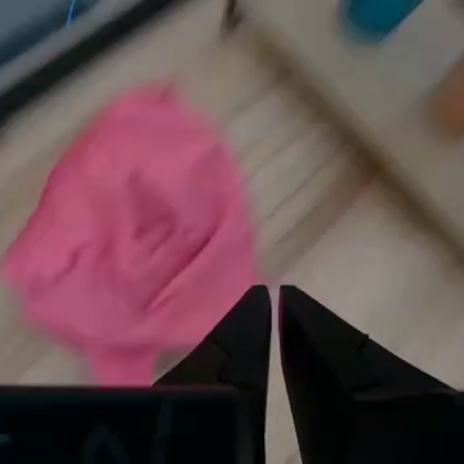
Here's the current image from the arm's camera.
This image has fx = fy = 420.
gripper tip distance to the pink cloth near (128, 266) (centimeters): 25
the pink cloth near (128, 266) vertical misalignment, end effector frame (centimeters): down by 9
